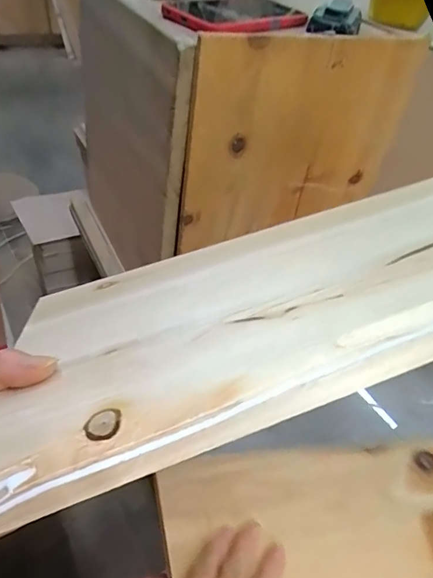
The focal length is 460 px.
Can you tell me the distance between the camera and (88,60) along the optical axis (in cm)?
72.0

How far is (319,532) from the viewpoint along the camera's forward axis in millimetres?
409

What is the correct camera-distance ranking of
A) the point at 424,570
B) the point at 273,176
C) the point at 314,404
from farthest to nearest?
1. the point at 273,176
2. the point at 424,570
3. the point at 314,404

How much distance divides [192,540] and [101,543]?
81.2cm

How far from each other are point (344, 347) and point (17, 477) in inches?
6.18

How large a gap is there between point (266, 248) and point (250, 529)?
0.792 ft

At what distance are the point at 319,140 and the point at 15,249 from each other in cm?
141.8

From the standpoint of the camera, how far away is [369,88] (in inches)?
19.81

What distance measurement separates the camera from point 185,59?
0.41 m

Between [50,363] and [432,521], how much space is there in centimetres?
39.3

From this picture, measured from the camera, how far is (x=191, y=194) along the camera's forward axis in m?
0.50

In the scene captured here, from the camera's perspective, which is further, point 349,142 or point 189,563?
point 349,142

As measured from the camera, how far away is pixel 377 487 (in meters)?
0.45

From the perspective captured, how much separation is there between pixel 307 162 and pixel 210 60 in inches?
7.01

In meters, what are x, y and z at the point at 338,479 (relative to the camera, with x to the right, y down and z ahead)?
(0.121, 0.189, 0.452)

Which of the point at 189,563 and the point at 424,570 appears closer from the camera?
the point at 189,563

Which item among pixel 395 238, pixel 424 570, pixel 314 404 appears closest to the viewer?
pixel 314 404

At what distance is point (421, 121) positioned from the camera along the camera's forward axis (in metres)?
0.63

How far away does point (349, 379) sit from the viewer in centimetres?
20.8

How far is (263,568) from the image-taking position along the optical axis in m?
0.37

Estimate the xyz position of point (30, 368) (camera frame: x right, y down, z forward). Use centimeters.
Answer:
(-10.3, 4.4, 25.4)

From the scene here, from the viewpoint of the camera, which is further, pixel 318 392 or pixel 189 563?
pixel 189 563

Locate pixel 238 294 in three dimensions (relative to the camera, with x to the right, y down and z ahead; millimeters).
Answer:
(14, 3, 295)
